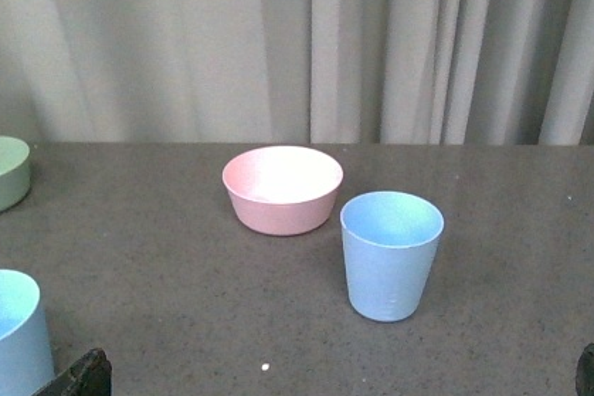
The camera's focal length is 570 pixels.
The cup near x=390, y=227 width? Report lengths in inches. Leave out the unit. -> 2.6
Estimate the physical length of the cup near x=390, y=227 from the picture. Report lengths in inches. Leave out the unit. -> 4.0
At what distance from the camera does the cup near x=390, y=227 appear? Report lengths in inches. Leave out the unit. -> 18.2
